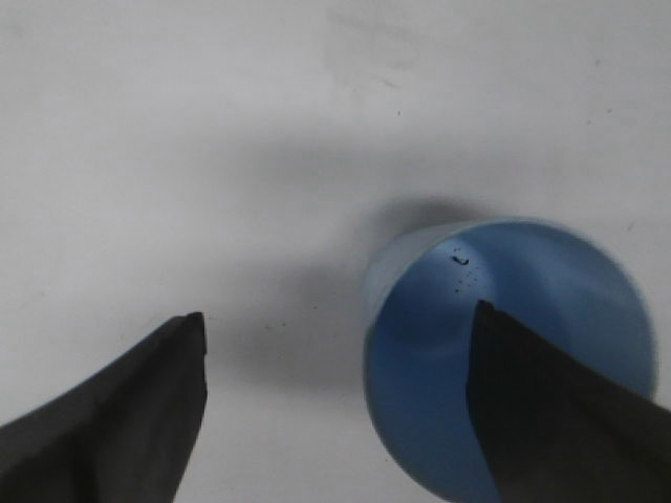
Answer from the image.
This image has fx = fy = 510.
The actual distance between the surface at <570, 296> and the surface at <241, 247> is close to 120 mm.
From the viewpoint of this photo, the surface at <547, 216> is 213 mm away.
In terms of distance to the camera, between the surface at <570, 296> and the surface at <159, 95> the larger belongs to the surface at <159, 95>.
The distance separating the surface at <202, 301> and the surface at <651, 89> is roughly 202 mm.
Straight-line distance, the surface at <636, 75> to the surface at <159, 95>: 192 mm.
